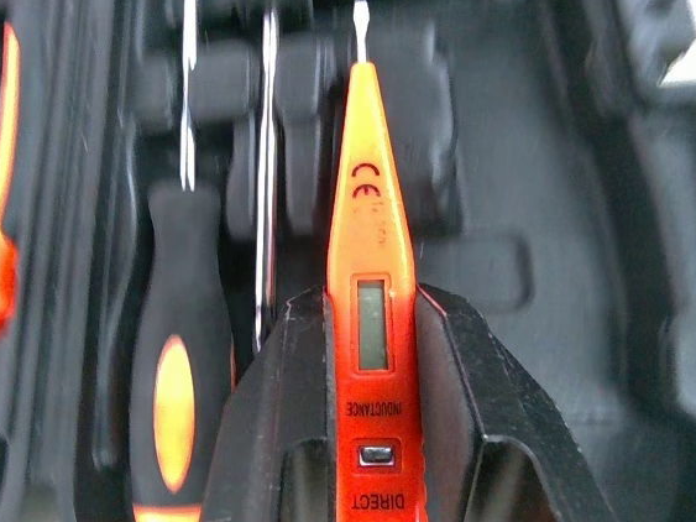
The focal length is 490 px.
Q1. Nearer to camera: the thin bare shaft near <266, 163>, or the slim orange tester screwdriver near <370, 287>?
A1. slim orange tester screwdriver

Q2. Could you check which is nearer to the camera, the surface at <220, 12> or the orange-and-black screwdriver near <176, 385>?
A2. orange-and-black screwdriver near <176, 385>

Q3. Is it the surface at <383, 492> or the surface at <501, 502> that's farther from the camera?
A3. surface at <383, 492>

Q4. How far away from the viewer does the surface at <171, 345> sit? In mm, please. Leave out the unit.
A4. 108

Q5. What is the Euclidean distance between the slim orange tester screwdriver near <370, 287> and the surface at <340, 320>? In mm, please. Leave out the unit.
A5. 8

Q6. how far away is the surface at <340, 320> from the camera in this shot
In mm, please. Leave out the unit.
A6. 89

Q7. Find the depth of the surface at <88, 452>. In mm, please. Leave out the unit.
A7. 103

